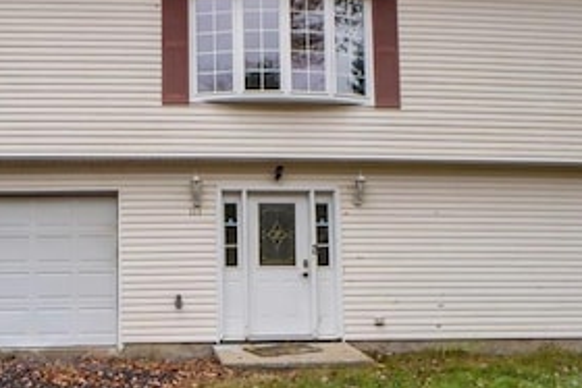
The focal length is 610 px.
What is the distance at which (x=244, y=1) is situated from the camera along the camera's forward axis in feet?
26.8

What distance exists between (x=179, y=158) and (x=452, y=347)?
448 cm

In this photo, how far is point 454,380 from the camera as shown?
6977 millimetres

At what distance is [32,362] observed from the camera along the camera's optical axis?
719 centimetres

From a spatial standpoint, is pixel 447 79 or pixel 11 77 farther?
pixel 447 79

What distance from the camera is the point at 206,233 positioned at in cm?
803

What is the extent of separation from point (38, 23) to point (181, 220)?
315 centimetres

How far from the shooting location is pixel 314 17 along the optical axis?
27.3 ft

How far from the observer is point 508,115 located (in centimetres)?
898

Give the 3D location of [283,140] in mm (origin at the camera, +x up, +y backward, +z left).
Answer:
(687, -8114, 143)

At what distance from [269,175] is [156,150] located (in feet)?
5.09

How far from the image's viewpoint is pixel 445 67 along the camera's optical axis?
8880mm

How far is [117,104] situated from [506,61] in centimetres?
533

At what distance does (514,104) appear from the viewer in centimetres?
902

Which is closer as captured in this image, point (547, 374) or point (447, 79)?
point (547, 374)

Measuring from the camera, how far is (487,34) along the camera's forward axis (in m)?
9.12

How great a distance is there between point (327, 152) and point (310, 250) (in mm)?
1321

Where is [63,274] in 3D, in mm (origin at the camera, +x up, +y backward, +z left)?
(-1068, -7679, 3016)

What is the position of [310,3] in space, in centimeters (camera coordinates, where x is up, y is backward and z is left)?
(248, -835, -19)

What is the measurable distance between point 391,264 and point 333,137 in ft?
6.25
